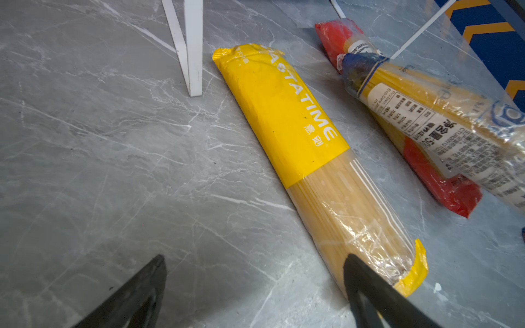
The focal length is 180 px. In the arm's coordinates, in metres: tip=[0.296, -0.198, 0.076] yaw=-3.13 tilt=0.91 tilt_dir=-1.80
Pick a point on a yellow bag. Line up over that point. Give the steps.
Yellow bag: at (297, 127)
Where the gripper would land: (235, 257)
Gap right in the image ≈ 0.049 m
Gap up in the image ≈ 0.105 m
Image right, in the arm's axes = (cos(yaw), sin(yaw)) = (cos(-3.13), sin(-3.13)) = (-1.000, -0.012)
Image up, in the arm's axes = (-sin(yaw), cos(yaw)) = (0.012, -1.000)
Move = gap right * image right + gap up * image up = 0.049 * (-1.000, -0.012) + 0.105 * (0.012, -1.000) = (-0.048, -0.106) m
Goal = tip + move = (0.296, -0.198) + (-0.048, -0.106) = (0.248, -0.304) m
Length of the move = sqrt((-0.048)^2 + (-0.106)^2) = 0.116 m
Lined up before moving (within 0.02 m)? 0.116 >= 0.02, so no
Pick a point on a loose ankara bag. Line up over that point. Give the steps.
Loose ankara bag: at (425, 113)
Where the gripper would land: (235, 257)
Gap right in the image ≈ 0.165 m
Gap up in the image ≈ 0.117 m
Image right, in the arm's axes = (cos(yaw), sin(yaw)) = (cos(-3.13), sin(-3.13)) = (-1.000, -0.012)
Image up, in the arm's axes = (-sin(yaw), cos(yaw)) = (0.012, -1.000)
Move = gap right * image right + gap up * image up = 0.165 * (-1.000, -0.012) + 0.117 * (0.012, -1.000) = (-0.164, -0.119) m
Goal = tip + move = (0.296, -0.198) + (-0.164, -0.119) = (0.132, -0.317) m
Length of the move = sqrt((-0.164)^2 + (-0.119)^2) = 0.203 m
Lined up before moving (within 0.02 m)? 0.203 >= 0.02, so no
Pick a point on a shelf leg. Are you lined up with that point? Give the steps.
Shelf leg: at (190, 48)
Where the gripper would land: (235, 257)
Gap right in the image ≈ -0.051 m
Gap up in the image ≈ 0.140 m
Image right, in the arm's axes = (cos(yaw), sin(yaw)) = (cos(-3.13), sin(-3.13)) = (-1.000, -0.012)
Image up, in the arm's axes = (-sin(yaw), cos(yaw)) = (0.012, -1.000)
Move = gap right * image right + gap up * image up = -0.051 * (-1.000, -0.012) + 0.140 * (0.012, -1.000) = (0.053, -0.139) m
Goal = tip + move = (0.296, -0.198) + (0.053, -0.139) = (0.349, -0.337) m
Length of the move = sqrt(0.053^2 + (-0.139)^2) = 0.149 m
Lined up (within 0.02 m)? 0.149 >= 0.02, so no
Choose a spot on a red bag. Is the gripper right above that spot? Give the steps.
Red bag: at (454, 192)
Where the gripper would land: (235, 257)
Gap right in the image ≈ 0.249 m
Gap up in the image ≈ 0.060 m
Image right, in the arm's axes = (cos(yaw), sin(yaw)) = (cos(-3.13), sin(-3.13)) = (-1.000, -0.012)
Image up, in the arm's axes = (-sin(yaw), cos(yaw)) = (0.012, -1.000)
Move = gap right * image right + gap up * image up = 0.249 * (-1.000, -0.012) + 0.060 * (0.012, -1.000) = (-0.248, -0.063) m
Goal = tip + move = (0.296, -0.198) + (-0.248, -0.063) = (0.048, -0.261) m
Length of the move = sqrt((-0.248)^2 + (-0.063)^2) = 0.256 m
Lined up (within 0.02 m)? 0.256 >= 0.02, so no
